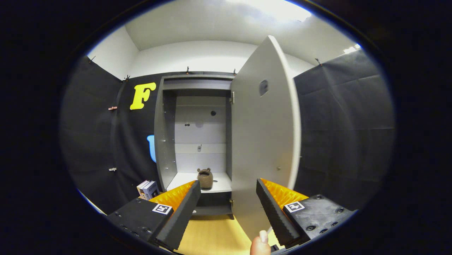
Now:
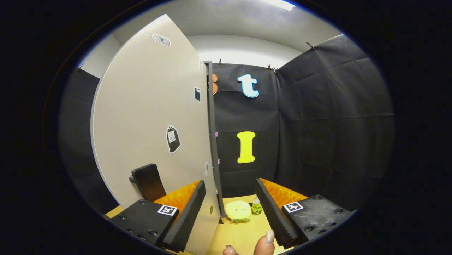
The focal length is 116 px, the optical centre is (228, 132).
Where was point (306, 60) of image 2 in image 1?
[313, 76]
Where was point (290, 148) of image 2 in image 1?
hidden
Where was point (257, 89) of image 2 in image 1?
hidden
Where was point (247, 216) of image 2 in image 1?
hidden
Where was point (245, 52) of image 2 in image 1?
hidden
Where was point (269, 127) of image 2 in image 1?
hidden
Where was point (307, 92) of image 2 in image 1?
[311, 106]
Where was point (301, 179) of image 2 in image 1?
[300, 181]
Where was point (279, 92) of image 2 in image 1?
hidden
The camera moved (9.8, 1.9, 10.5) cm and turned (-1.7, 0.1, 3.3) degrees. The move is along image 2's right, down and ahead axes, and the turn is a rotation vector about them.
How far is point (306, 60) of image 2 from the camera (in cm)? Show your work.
In image 1: (313, 76)
Lens distortion: too large to triangulate
Estimated depth ≈ 53.0 cm
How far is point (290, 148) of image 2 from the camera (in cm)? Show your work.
In image 1: hidden, so can't triangulate
Estimated depth ≈ 85.7 cm
